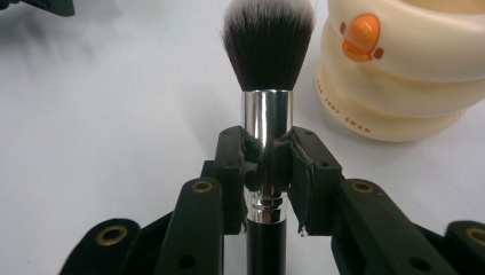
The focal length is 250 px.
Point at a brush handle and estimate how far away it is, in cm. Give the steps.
Location: (264, 235)
Opposite edges: (247, 247), (285, 247)
Apparent size = 285 − 247 = 38 px
True size ≈ 1.4 cm
Depth = focal length × true size / apparent size = 250 × 1.4 / 38 = 9.2 cm
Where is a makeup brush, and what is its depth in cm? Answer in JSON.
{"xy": [268, 25], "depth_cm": 8.5}
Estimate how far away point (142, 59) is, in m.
0.259
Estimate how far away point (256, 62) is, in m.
0.089
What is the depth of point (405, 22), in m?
0.104
